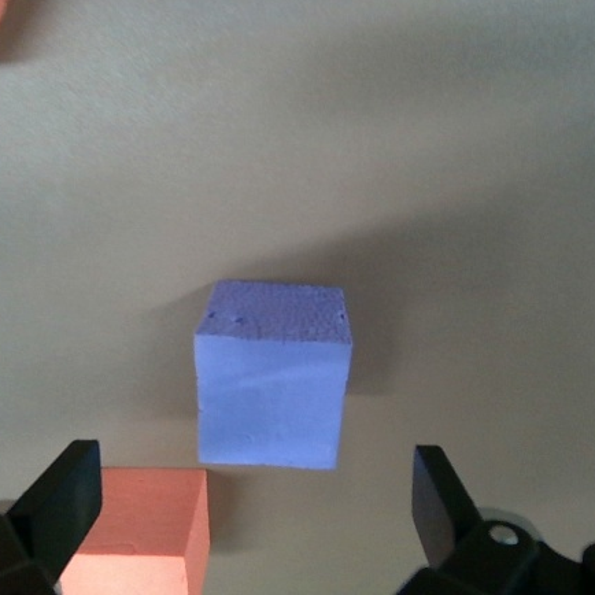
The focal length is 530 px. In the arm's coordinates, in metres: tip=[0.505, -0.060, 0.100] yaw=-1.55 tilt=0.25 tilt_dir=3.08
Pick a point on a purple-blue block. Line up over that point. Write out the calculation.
Purple-blue block: pixel (273, 342)
Spot straight below the gripper: (267, 386)
Gap right in the picture ≈ 0.002 m
Gap up in the picture ≈ 0.020 m
Picture right, in the arm's axes = (cos(yaw), sin(yaw)) = (cos(-1.55), sin(-1.55)) = (0.021, -1.000)
Picture up, in the arm's axes = (-sin(yaw), cos(yaw)) = (1.000, 0.021)
Move = gap right · picture right + gap up · picture up = 0.002 · (0.021, -1.000) + 0.020 · (1.000, 0.021) = (0.020, -0.002) m
Goal = tip + move = (0.505, -0.060) + (0.020, -0.002) = (0.525, -0.062) m
Distance to move = √(0.020² + (-0.002)²) = 0.02010 m
Lined up before moving (within 0.02 m)? 0.02010 ≥ 0.02, so no
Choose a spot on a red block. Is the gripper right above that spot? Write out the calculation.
Red block: pixel (147, 543)
Spot straight below the gripper: (267, 386)
Gap right in the picture ≈ -0.062 m
Gap up in the picture ≈ -0.094 m
Picture right, in the arm's axes = (cos(yaw), sin(yaw)) = (cos(-1.55), sin(-1.55)) = (0.021, -1.000)
Picture up, in the arm's axes = (-sin(yaw), cos(yaw)) = (1.000, 0.021)
Move = gap right · picture right + gap up · picture up = -0.062 · (0.021, -1.000) + (-0.094) · (1.000, 0.021) = (-0.095, 0.060) m
Goal = tip + move = (0.505, -0.060) + (-0.095, 0.060) = (0.410, 0.000) m
Distance to move = √((-0.095)² + 0.060²) = 0.112 m
Lined up (within 0.02 m)? 0.112 ≥ 0.02, so no
